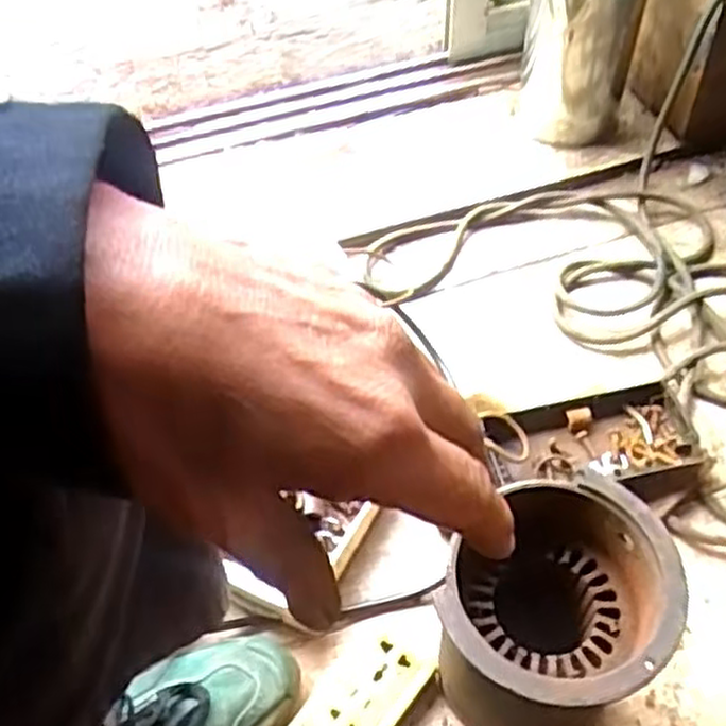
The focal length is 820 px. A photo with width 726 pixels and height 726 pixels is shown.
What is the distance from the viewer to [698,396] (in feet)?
2.61

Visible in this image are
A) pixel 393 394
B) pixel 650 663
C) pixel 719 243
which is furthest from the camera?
pixel 719 243

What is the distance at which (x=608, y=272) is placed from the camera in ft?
2.91

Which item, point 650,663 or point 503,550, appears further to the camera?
point 650,663

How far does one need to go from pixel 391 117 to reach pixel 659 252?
38.3 centimetres

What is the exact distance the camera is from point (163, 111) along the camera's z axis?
1.08m

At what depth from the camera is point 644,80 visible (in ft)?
3.34

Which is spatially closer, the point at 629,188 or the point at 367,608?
the point at 367,608

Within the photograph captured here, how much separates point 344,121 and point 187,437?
2.972 ft

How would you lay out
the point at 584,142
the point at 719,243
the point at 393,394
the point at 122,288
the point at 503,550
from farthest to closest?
the point at 584,142, the point at 719,243, the point at 503,550, the point at 393,394, the point at 122,288

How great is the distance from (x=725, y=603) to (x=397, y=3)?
877 mm

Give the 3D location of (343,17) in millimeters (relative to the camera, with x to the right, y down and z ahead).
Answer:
(-27, -475, 1125)

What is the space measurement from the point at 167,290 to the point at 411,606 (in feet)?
1.78

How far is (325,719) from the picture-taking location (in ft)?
1.99

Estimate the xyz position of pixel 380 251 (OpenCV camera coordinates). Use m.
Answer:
(0.019, -0.126, 0.926)

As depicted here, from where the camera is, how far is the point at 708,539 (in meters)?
0.70

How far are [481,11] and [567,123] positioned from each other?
191 mm

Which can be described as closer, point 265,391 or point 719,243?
point 265,391

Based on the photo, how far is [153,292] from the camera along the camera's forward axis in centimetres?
19.2

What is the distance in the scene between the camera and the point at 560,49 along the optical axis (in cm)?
91.8

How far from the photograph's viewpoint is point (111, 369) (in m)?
0.19

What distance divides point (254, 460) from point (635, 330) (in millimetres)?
698

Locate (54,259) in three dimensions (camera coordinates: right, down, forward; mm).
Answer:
(-67, -23, 179)
